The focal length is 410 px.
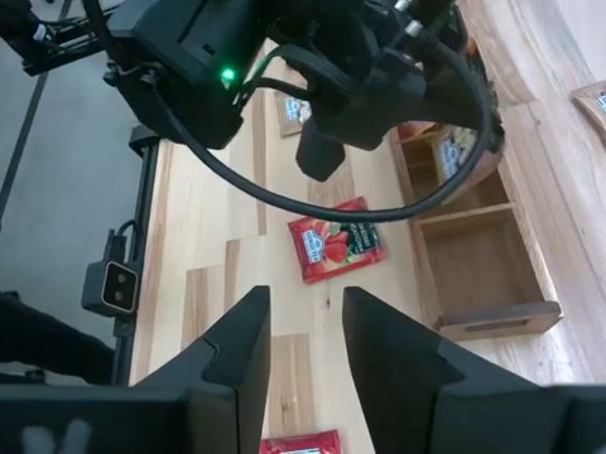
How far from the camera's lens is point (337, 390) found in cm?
32.6

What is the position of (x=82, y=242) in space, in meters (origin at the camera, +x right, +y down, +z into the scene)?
(-0.923, 0.066, 1.637)

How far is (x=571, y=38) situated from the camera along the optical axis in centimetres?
40.6

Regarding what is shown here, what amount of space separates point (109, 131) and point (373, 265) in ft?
6.216

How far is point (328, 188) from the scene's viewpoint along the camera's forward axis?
0.407 m

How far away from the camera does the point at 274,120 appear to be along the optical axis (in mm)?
466

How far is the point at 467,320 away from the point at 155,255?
31.1cm

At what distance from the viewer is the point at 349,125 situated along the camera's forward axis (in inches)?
8.20

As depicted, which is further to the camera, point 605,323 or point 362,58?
point 605,323

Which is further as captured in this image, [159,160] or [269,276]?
[159,160]

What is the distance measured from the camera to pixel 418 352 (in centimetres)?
7.1

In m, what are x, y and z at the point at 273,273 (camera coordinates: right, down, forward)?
(-0.029, 0.043, 0.385)

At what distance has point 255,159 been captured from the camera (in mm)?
449

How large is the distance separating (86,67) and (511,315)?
100.81 inches

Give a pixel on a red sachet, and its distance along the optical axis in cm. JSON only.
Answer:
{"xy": [336, 242], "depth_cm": 37.6}

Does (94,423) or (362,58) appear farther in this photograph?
(362,58)

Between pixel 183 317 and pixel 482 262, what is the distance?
26.9 centimetres

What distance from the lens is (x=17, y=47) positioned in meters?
0.611
